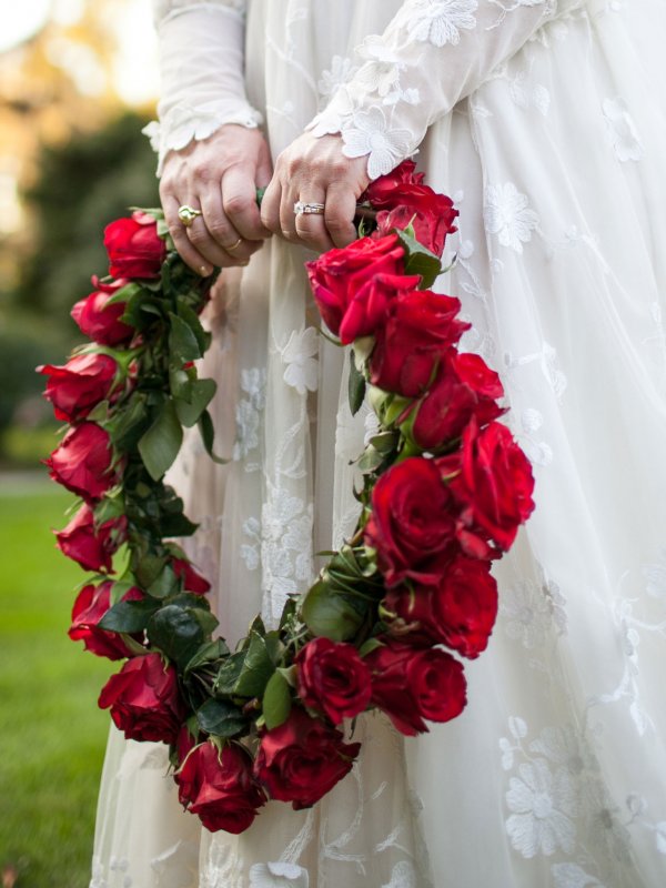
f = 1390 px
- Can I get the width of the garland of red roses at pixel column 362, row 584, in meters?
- 0.341 meters.
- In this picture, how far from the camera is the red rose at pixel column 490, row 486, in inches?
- 36.2 inches.
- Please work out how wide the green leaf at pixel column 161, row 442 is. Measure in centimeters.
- 3.5 centimeters.
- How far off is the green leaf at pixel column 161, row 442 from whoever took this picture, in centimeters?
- 119.7 centimeters.
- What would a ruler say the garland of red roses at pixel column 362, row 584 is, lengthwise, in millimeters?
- 481 millimeters.
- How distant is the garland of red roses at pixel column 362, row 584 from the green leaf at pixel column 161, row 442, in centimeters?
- 28.2 centimeters.
